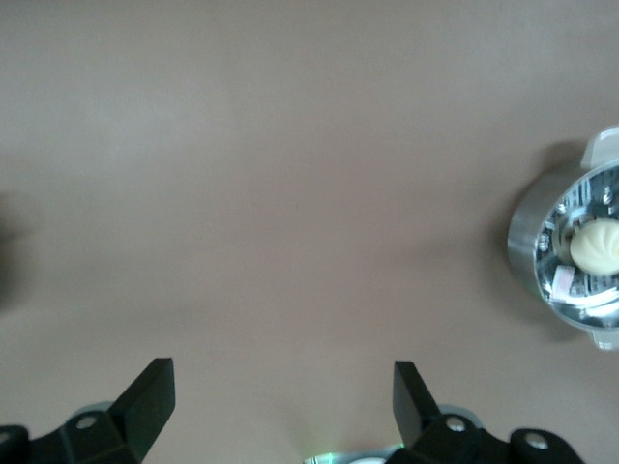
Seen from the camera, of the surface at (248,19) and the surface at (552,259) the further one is the surface at (552,259).
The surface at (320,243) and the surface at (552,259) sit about 35.9 cm from each other.
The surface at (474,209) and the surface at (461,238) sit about 4.8 cm from each other.
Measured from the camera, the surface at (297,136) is 53.4 cm away.
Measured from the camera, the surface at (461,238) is 57.2 cm away.
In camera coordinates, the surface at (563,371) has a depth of 63.1 cm.
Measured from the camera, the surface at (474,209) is 55.9 cm away.
